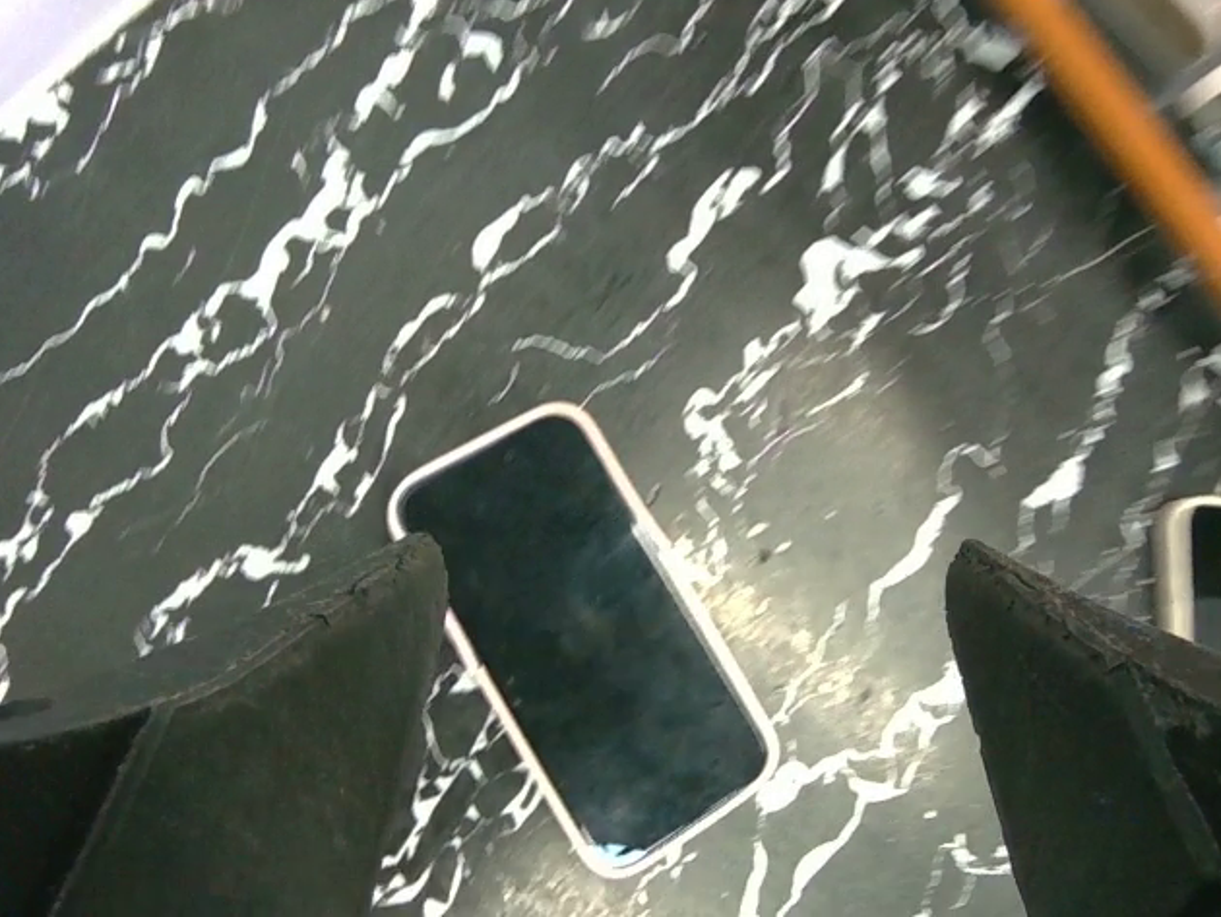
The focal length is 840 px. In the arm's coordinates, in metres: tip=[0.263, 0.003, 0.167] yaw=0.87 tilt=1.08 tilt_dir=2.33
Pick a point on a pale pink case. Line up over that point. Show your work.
Pale pink case: at (578, 636)
Where the gripper would land: (609, 590)
Gap right in the picture: about -0.011 m
Gap up in the picture: about -0.015 m
Picture right, in the arm's axes = (cos(yaw), sin(yaw)) = (cos(0.87), sin(0.87)) = (0.645, 0.764)
Picture up, in the arm's axes = (-sin(yaw), cos(yaw)) = (-0.764, 0.645)
Move = gap right * picture right + gap up * picture up = -0.011 * (0.645, 0.764) + (-0.015) * (-0.764, 0.645) = (0.004, -0.018) m
Goal = tip + move = (0.263, 0.003) + (0.004, -0.018) = (0.267, -0.015) m
Distance to move = sqrt(0.004^2 + (-0.018)^2) = 0.018 m
Already lined up (within 0.02 m)? 0.018 < 0.02, so yes
